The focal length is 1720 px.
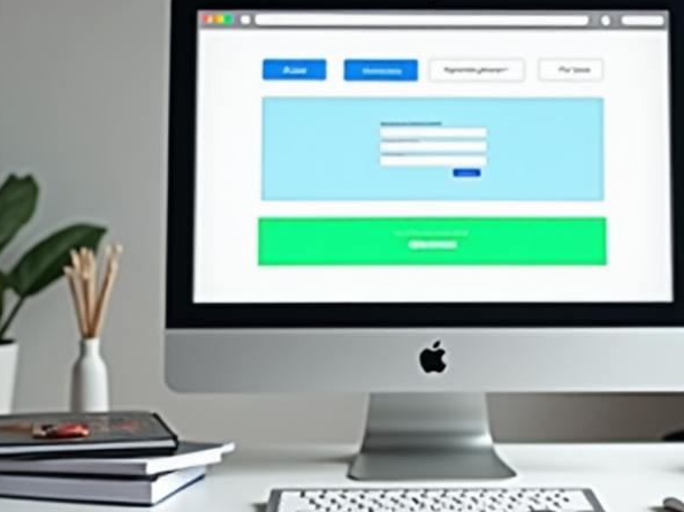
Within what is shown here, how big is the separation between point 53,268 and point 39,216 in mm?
237

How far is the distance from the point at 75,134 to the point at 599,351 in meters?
1.87

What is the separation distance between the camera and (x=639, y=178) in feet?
6.44

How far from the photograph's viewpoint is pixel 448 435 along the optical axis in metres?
2.01

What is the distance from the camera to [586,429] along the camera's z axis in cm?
361

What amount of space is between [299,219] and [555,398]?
175cm

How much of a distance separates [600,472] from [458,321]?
25 cm

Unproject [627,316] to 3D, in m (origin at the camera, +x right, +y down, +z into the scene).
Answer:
(0.33, 0.07, 1.95)

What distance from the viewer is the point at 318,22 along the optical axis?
6.47 feet

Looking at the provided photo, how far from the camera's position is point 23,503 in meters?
1.81

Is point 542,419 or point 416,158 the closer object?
point 416,158

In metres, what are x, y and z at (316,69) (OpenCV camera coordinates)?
(-0.03, -0.21, 1.97)

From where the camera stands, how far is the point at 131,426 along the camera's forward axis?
6.48 feet

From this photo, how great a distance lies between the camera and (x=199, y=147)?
1971 mm

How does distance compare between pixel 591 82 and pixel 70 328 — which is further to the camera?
pixel 70 328

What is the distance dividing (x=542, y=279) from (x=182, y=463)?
0.45 metres

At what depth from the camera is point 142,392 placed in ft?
11.8

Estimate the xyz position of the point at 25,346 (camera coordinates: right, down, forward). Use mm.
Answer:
(-656, 189, 3618)

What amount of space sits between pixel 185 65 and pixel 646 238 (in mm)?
564

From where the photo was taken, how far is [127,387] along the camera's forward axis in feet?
11.8

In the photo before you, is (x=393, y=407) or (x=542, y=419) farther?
(x=542, y=419)
